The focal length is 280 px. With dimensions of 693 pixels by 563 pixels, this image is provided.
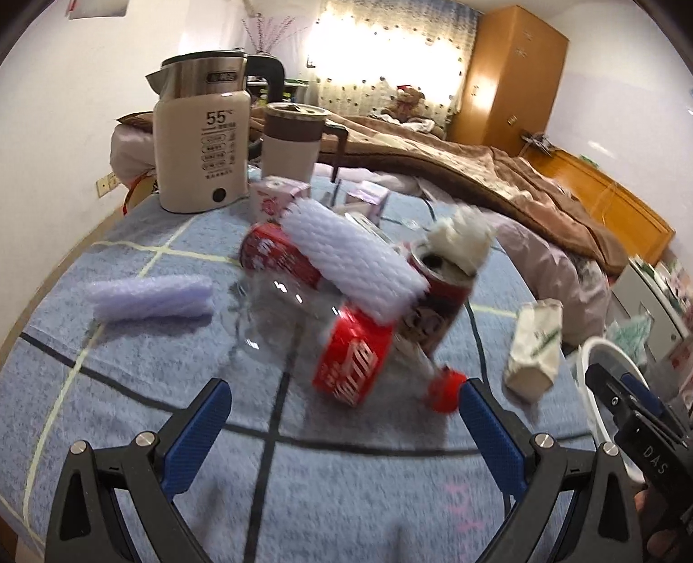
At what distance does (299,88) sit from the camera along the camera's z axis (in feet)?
6.545

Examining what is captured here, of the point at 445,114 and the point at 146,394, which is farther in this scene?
the point at 445,114

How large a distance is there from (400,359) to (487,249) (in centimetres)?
8.8

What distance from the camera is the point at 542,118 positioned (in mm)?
1557

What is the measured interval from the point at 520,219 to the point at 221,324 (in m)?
0.776

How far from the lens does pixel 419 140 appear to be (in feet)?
5.520

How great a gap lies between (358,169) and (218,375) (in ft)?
1.949

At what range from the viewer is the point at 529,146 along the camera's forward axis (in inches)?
65.98

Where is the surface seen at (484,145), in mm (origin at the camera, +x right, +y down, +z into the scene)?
(1066, -1072, 1789)

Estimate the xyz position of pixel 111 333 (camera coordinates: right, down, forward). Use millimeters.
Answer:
(-191, 38, 162)

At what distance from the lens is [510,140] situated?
172.3cm

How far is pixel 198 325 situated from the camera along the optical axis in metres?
0.192

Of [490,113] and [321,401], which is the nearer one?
[321,401]

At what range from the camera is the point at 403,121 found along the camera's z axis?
2.266m

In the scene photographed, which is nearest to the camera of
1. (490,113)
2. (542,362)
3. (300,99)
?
(542,362)

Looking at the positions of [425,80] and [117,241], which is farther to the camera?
[425,80]

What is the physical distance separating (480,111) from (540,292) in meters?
1.846

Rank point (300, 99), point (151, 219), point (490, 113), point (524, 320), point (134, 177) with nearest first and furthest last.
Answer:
point (524, 320) → point (151, 219) → point (134, 177) → point (490, 113) → point (300, 99)

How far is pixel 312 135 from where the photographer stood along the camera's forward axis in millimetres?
333

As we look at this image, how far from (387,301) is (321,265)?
0.167ft

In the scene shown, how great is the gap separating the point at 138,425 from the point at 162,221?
0.862 ft

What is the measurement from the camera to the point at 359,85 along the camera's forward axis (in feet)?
7.153

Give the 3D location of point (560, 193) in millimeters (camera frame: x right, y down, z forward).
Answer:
(1240, -537, 1207)
